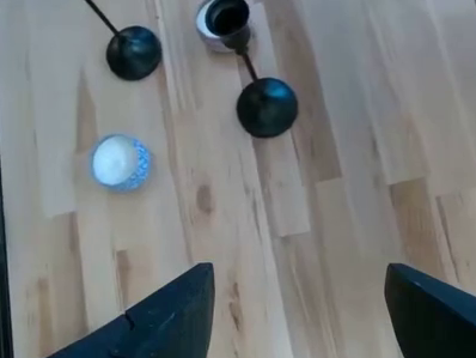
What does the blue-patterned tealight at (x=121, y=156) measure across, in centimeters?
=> 6.6 centimeters
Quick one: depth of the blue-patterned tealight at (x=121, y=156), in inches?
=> 16.7 inches
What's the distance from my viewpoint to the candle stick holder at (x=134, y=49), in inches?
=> 17.9 inches
